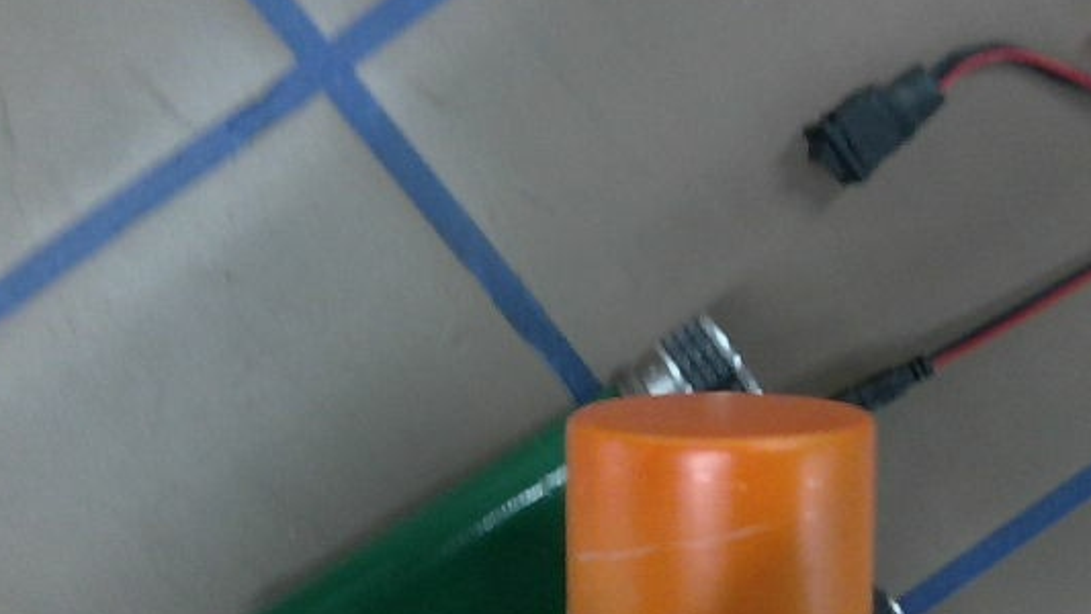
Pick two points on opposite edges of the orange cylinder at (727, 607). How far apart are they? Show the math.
Actual span ≈ 4.5 cm
Opposite edges: (568, 607), (870, 607)
Apparent span = 870 - 568 = 302 px
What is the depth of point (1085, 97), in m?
0.286
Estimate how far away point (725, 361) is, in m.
0.285
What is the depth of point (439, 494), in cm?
28.4
